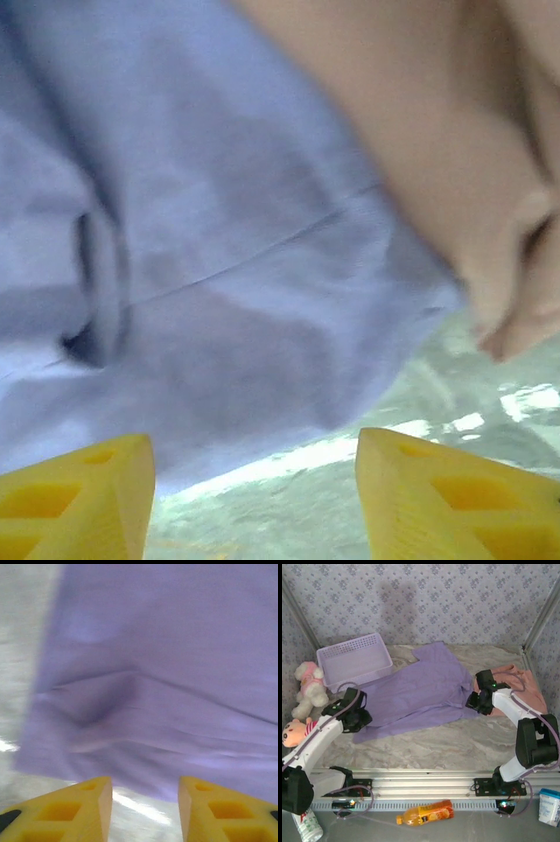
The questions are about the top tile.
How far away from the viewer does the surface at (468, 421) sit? 5.7 inches, roughly.
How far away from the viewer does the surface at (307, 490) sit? 6.2 inches, roughly.
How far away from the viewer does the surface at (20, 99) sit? 5.4 inches, roughly.
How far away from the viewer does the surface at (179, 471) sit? 5.7 inches, roughly.
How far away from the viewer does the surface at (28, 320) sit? 5.8 inches, roughly.
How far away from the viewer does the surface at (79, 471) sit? 2.8 inches, roughly.
